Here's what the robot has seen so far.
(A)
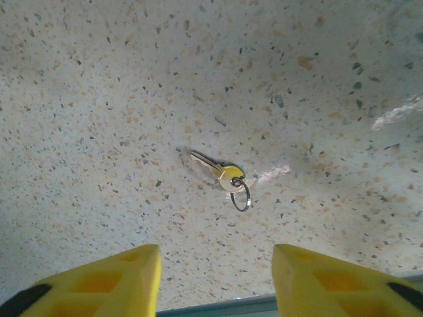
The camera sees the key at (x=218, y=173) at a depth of 126 millimeters.
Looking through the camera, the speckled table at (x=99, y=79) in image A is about 124 millimeters away.
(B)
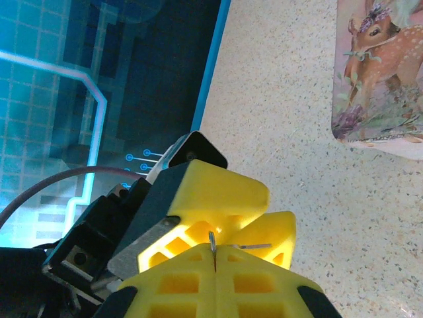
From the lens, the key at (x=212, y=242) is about 92 millimeters away.
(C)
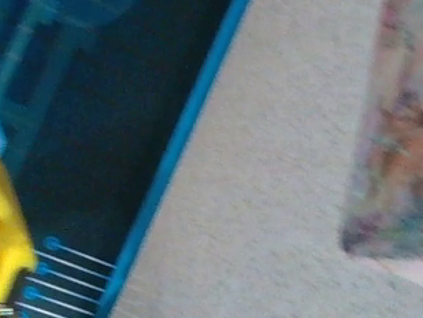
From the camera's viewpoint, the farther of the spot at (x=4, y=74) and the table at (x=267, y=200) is the spot at (x=4, y=74).
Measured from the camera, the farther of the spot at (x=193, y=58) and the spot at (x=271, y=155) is the spot at (x=193, y=58).
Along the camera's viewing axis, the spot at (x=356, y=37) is 474 millimeters out.
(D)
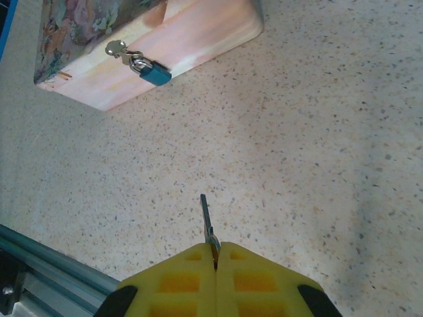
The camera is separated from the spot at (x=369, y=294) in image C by 345 millimeters.
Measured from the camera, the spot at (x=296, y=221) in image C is 437 millimeters away.
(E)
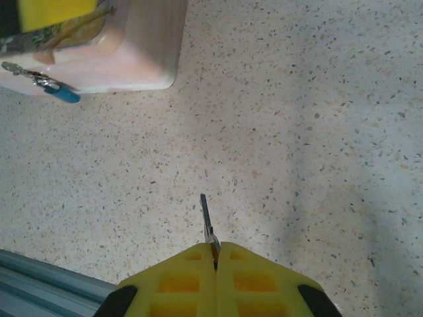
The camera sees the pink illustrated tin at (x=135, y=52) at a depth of 191 millimeters.
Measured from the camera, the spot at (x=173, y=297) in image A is 201 millimeters away.
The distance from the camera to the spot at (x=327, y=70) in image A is 91 millimeters.
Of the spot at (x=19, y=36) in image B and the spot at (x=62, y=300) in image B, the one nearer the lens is the spot at (x=62, y=300) in image B.
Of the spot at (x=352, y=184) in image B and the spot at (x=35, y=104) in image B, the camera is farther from the spot at (x=35, y=104) in image B.
